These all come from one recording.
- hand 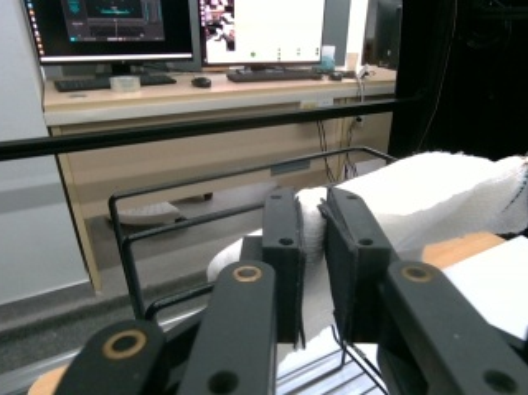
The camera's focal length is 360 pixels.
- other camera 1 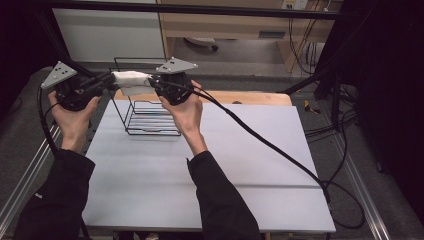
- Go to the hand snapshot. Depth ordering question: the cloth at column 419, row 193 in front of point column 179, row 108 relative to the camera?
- yes
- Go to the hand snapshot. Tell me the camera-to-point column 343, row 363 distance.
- The range from the camera to point column 343, row 363 is 0.40 m.
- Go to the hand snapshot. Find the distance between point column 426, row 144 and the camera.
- The range from the camera to point column 426, row 144 is 1.47 m.
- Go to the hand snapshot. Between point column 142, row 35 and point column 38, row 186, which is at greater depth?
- Of the two, point column 142, row 35 and point column 38, row 186, the farther is point column 142, row 35.
